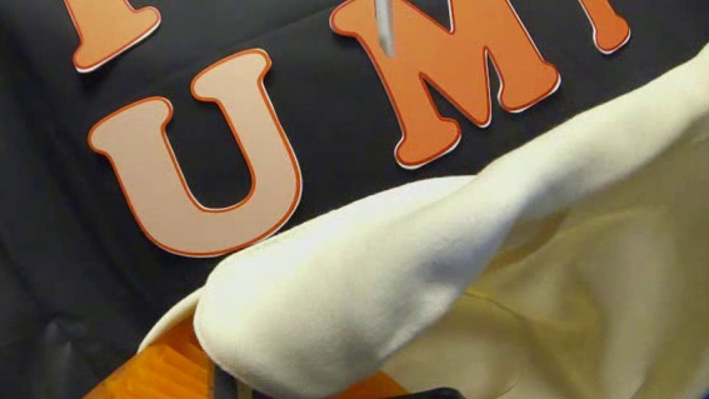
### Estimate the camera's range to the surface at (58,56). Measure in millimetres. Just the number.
523

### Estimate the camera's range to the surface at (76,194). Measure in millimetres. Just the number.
561

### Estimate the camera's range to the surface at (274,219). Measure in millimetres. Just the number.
576

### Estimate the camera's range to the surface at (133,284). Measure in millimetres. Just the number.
586

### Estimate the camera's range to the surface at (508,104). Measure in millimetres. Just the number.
595

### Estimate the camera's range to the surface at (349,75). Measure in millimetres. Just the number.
580

